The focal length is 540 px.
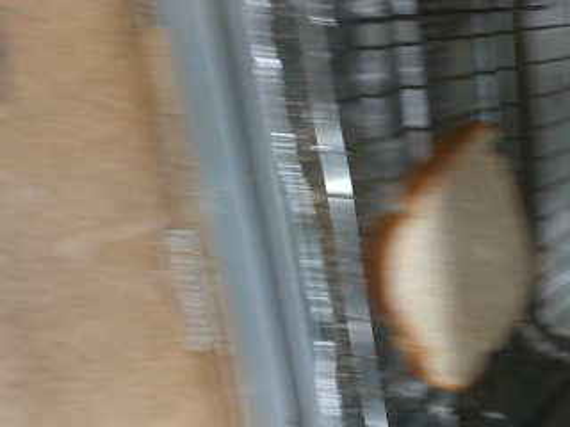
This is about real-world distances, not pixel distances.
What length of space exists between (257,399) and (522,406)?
190mm

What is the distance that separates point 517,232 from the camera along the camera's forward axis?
0.915 feet

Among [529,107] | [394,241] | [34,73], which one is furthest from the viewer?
[529,107]

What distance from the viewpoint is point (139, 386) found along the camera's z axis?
12.45 inches

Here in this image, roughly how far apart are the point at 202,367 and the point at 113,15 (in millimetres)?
209

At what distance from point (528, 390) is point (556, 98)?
7.97 inches

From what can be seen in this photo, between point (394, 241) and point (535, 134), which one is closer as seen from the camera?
point (394, 241)

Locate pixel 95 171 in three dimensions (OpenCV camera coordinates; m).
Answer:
(-0.103, -0.021, 0.285)

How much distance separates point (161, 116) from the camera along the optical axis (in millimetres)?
294

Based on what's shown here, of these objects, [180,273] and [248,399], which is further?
[180,273]

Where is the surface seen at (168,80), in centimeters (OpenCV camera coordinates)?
(-6.5, -6.7, 28.2)

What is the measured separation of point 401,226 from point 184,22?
129 mm

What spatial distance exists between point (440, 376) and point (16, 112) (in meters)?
0.232

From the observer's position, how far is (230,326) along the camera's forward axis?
0.271 metres

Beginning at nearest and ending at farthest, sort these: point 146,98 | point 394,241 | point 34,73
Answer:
point 394,241, point 34,73, point 146,98

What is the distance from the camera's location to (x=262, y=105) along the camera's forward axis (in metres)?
0.245

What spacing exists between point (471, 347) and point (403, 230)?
0.260 ft

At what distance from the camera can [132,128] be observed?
0.294 m

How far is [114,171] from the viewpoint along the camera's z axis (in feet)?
0.957

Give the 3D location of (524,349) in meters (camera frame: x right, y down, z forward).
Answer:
(0.176, 0.105, 0.417)

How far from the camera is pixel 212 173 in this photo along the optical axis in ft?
0.832

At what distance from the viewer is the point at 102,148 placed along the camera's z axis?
28.6cm

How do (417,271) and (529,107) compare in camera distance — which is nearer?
(417,271)
